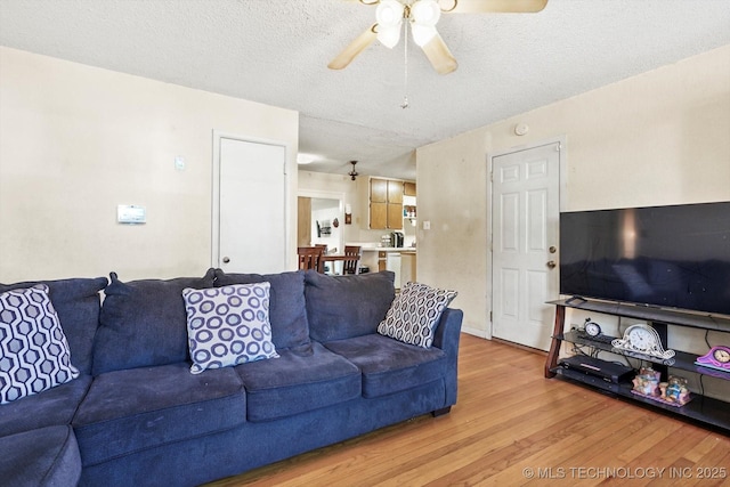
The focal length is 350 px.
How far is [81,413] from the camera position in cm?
137

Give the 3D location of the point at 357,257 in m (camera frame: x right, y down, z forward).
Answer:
(-0.10, 0.19, 4.76)

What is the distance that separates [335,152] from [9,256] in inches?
149

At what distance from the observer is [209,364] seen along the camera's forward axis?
1.85 meters

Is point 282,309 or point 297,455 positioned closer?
point 297,455

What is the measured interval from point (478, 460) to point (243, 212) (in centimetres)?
283

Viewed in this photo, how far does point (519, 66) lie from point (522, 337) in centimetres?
259

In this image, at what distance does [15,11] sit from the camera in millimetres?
2117

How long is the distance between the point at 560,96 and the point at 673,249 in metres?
1.66

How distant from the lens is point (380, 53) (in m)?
2.53

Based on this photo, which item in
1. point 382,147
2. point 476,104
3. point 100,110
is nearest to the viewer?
point 100,110

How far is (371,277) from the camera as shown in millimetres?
2756

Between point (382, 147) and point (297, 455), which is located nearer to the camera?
point (297, 455)

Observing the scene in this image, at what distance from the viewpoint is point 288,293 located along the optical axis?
2.31 metres

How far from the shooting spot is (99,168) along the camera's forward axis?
2.85 m

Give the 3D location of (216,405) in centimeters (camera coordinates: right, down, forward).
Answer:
(-66, 72, 156)

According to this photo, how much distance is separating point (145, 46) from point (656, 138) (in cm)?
385

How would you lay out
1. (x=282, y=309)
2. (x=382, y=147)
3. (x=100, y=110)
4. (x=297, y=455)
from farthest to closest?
(x=382, y=147)
(x=100, y=110)
(x=282, y=309)
(x=297, y=455)

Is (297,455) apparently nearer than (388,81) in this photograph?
Yes

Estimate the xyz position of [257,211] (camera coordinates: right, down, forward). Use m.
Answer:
(-1.09, -0.32, 3.56)

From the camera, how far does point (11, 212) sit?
8.43ft

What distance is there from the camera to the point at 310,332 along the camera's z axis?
2.39 m

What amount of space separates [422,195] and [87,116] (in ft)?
12.2
